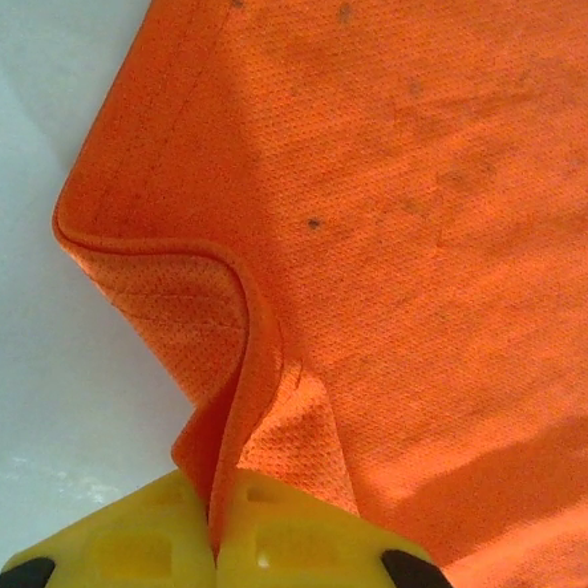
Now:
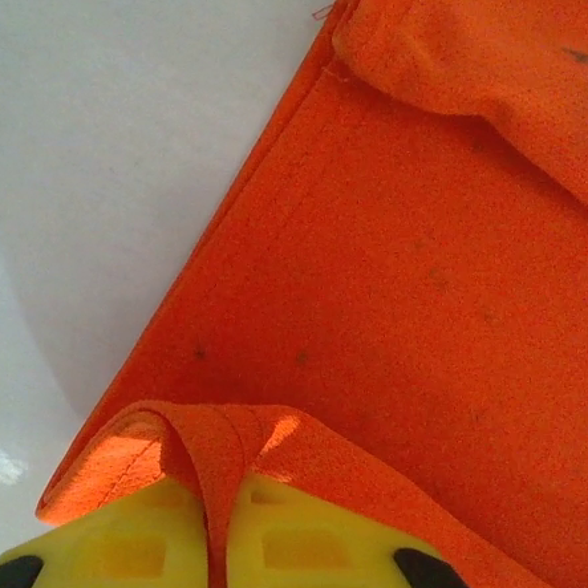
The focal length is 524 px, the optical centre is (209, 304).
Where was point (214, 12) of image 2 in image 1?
out of view
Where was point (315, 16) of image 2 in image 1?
out of view
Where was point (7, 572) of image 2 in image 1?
on the gripper
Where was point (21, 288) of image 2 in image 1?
out of view
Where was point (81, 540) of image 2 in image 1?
on the gripper
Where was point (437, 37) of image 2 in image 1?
out of view
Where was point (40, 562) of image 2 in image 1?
on the gripper
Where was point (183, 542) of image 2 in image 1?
on the gripper
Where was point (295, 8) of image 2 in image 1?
out of view
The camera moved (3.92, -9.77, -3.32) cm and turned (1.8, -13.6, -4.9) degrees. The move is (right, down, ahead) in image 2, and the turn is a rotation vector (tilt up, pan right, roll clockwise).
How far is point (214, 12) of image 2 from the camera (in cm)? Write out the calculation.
Match in image 1: out of view, so can't triangulate
Depth ≈ 12.5 cm
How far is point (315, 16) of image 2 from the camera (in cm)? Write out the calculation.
Match in image 1: out of view, so can't triangulate
Depth ≈ 12.5 cm
